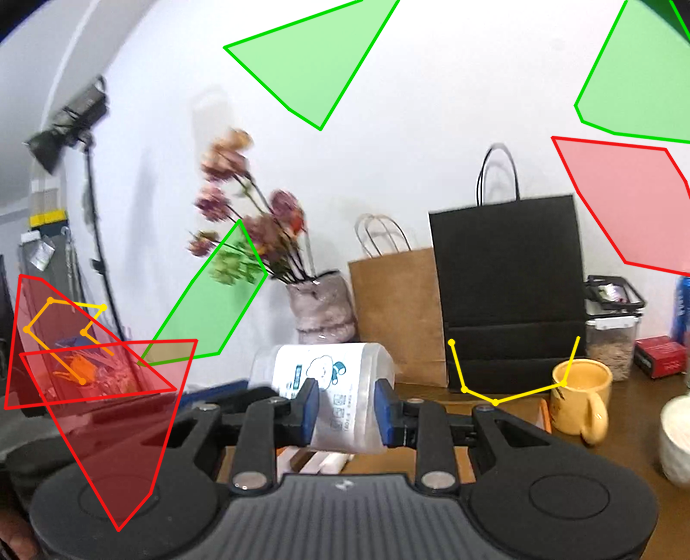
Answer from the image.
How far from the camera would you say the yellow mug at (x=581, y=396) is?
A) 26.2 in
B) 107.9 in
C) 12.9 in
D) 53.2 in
C) 12.9 in
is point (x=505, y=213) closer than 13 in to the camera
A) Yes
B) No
B) No
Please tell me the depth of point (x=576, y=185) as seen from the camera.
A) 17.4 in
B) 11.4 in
A) 17.4 in
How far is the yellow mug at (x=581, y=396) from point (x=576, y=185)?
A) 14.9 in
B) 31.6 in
A) 14.9 in
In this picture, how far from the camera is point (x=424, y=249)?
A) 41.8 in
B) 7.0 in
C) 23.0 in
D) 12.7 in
C) 23.0 in
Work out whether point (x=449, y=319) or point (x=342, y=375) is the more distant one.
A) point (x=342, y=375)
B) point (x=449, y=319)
B) point (x=449, y=319)
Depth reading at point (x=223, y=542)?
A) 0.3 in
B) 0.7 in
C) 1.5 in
C) 1.5 in
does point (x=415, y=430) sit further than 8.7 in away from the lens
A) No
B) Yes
A) No
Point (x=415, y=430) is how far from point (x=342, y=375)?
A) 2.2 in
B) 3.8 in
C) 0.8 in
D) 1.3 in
A) 2.2 in
